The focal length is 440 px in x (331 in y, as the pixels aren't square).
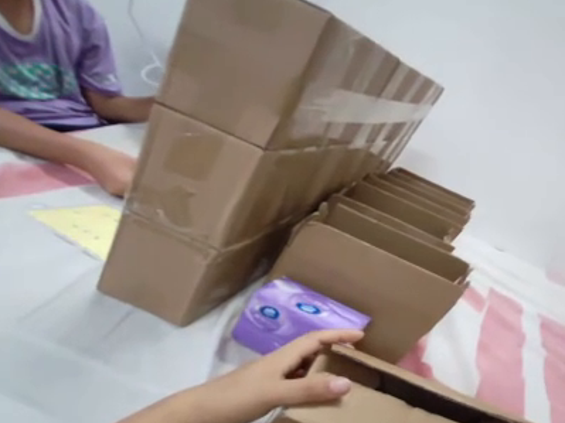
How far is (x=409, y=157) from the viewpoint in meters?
1.293

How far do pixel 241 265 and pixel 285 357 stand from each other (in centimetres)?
23.5

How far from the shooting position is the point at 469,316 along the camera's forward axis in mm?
731

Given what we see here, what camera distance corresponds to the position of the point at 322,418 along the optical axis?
27.2 centimetres

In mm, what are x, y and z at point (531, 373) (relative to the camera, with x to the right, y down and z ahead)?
(402, 346, 613)

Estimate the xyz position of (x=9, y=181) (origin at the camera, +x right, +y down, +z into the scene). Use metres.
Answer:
(-0.365, -0.045, 0.763)

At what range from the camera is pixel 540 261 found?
1197 mm

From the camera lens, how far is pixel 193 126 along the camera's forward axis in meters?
0.430

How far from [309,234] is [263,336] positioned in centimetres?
15.7

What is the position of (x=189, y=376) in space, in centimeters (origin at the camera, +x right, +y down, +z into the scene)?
(-8.9, 21.6, 45.1)

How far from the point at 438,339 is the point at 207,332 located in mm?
351

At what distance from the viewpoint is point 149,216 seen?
1.611ft

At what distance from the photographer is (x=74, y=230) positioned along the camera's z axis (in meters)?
0.677

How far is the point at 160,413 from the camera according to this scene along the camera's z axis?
0.283 meters

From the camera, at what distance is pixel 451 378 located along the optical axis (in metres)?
0.540
